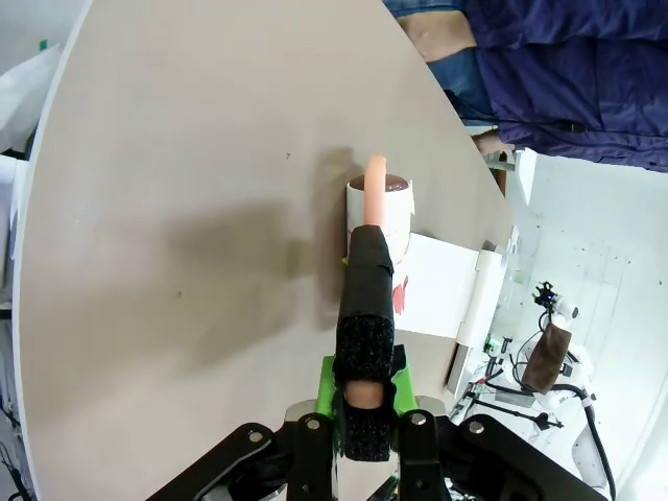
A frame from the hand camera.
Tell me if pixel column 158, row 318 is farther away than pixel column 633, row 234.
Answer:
no
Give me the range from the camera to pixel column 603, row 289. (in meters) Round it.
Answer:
about 3.06 meters
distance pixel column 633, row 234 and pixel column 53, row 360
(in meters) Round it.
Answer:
about 4.12 meters
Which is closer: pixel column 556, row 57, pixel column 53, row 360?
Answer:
pixel column 53, row 360
